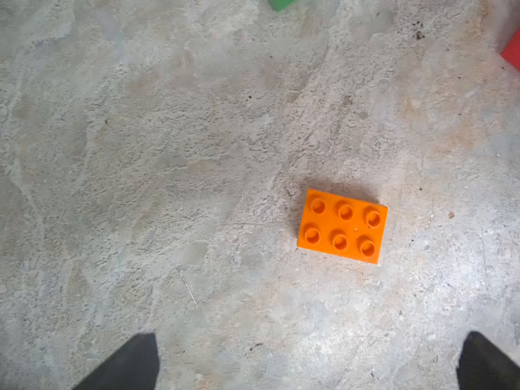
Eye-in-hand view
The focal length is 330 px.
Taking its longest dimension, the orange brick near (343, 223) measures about 4.7cm.
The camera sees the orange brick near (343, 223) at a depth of 18.9cm.
